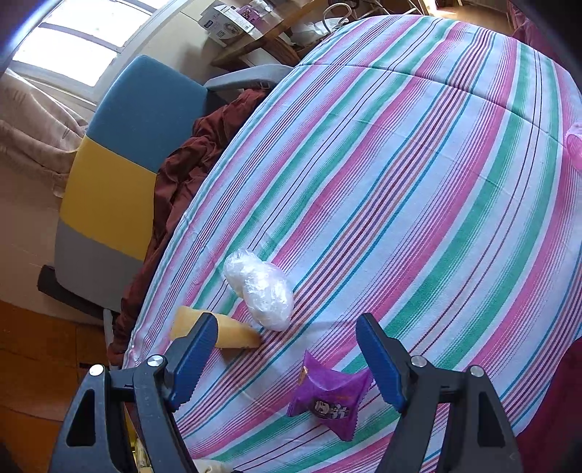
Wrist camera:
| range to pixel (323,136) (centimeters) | 21 |
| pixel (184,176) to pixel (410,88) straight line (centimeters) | 49 |
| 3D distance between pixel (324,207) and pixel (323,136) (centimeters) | 9 |
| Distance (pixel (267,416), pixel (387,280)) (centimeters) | 16 |
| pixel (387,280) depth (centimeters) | 14 |
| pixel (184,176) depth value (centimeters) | 47 |
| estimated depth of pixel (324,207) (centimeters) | 19 |
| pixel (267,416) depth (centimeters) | 17 |
